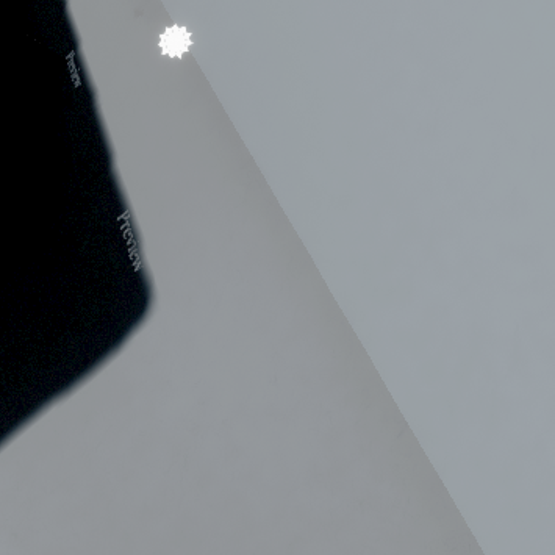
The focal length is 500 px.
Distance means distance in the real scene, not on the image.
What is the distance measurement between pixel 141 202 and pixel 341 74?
2217 mm

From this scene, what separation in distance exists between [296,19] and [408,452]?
282cm

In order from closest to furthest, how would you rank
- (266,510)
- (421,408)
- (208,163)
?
(421,408), (266,510), (208,163)

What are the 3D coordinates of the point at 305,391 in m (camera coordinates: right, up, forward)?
(0.19, -0.66, 3.19)

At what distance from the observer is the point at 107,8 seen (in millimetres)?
5637

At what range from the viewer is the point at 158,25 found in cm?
499

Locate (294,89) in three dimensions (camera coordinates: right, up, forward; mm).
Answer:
(110, 1227, 3130)

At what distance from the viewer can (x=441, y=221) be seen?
2390 millimetres

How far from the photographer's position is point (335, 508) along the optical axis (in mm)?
2943

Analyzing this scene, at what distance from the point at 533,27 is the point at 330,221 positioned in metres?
1.52

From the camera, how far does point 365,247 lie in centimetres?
261

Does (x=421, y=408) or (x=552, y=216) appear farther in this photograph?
(x=421, y=408)

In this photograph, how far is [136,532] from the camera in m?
3.69

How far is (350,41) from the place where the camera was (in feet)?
9.69

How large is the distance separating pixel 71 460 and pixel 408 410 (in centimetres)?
283

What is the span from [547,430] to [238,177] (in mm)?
2743

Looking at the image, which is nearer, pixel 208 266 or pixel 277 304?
pixel 277 304

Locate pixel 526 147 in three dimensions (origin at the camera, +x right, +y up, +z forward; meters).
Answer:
(1.21, 0.63, 2.22)

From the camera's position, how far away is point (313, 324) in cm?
325

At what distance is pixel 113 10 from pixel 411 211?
4.79m

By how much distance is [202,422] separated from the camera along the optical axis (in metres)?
3.58

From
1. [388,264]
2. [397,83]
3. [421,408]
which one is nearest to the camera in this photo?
[421,408]

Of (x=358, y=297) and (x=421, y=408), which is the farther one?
(x=358, y=297)
